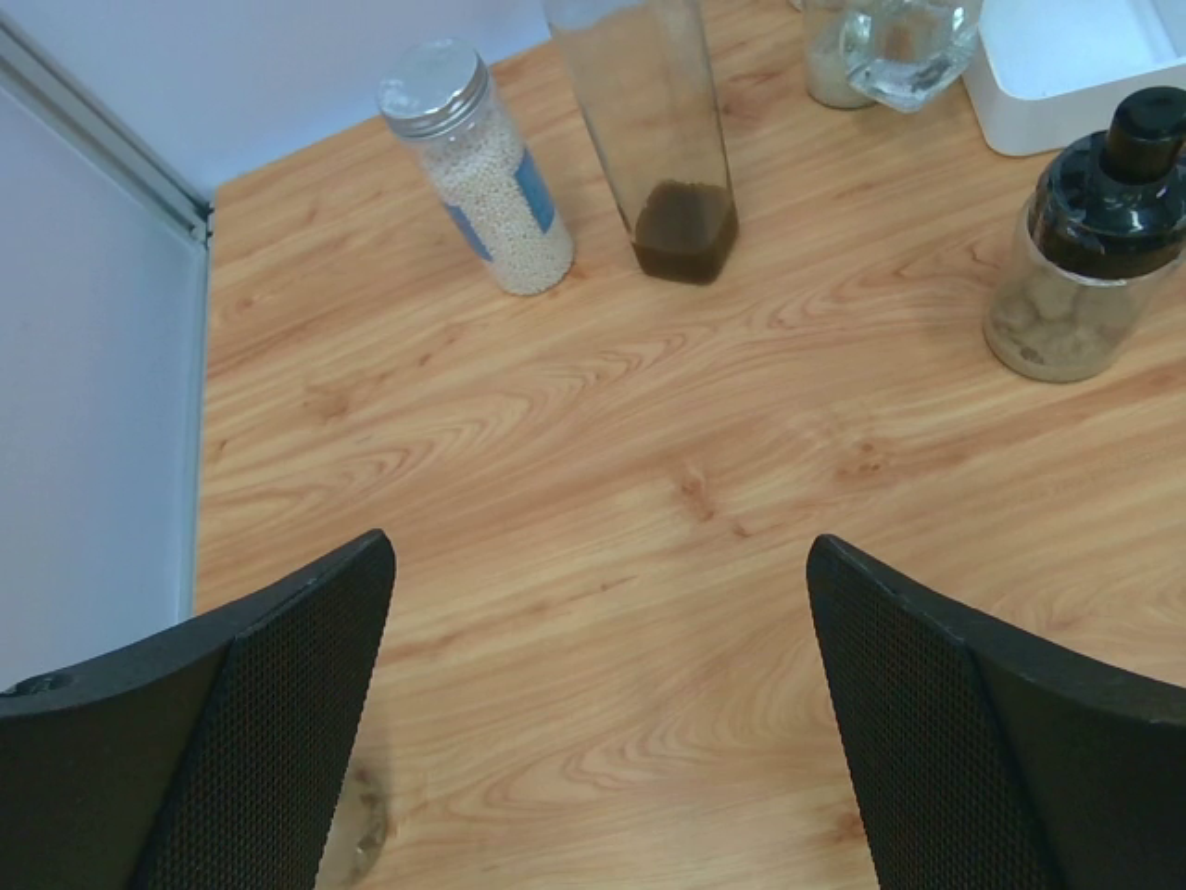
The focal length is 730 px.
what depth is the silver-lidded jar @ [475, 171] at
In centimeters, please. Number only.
38.5
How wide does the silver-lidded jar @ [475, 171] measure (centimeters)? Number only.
5.5
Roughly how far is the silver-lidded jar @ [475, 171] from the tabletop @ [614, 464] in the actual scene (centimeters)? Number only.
17.6
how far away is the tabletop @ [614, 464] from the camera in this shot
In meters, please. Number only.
0.411
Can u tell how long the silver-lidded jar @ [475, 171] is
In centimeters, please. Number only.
15.5
